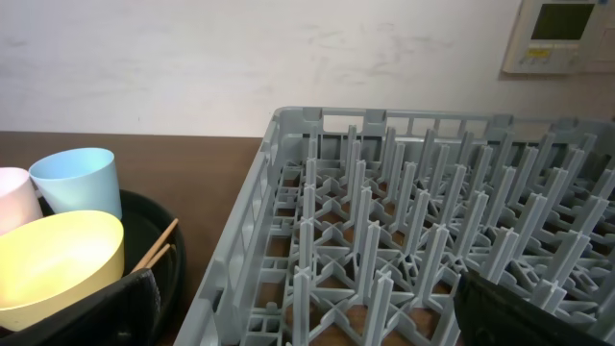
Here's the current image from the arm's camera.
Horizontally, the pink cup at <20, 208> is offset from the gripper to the left.
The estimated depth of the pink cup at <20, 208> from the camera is 30.0 centimetres.
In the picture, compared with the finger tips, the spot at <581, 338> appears lower.
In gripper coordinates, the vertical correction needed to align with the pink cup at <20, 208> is 8.5 centimetres down.
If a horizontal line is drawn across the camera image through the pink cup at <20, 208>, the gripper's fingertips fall below it.
